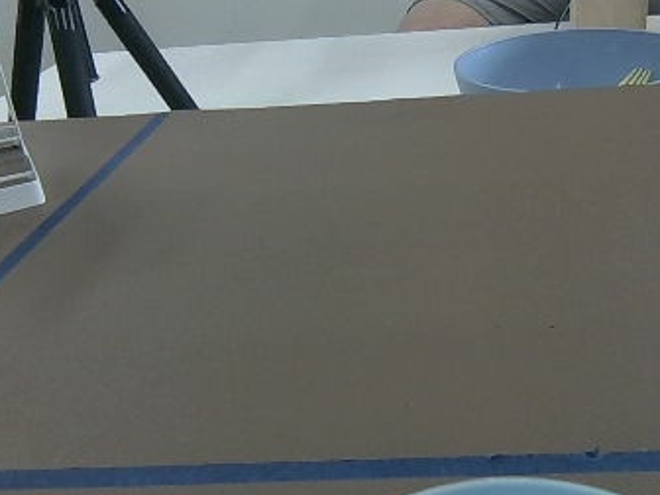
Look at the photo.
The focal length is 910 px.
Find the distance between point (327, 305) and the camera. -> Roughly 15.3 inches.
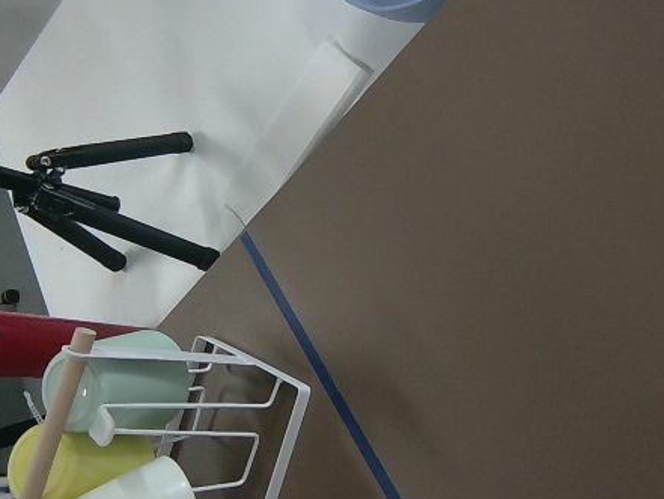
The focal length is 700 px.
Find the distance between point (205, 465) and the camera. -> Roughly 23.6 inches.
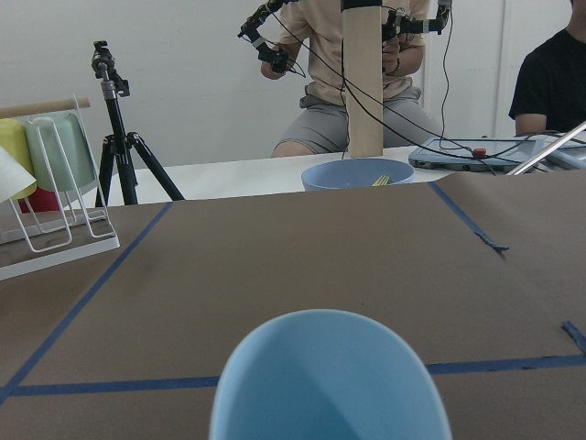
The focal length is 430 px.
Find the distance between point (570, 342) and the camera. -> Roughly 11.6 inches.
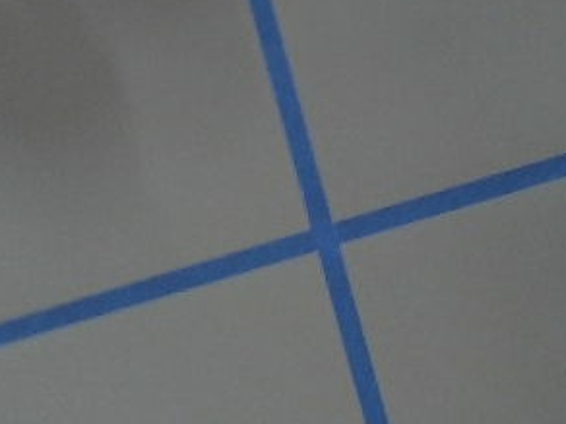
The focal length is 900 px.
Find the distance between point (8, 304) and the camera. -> Roughly 16.2 inches.
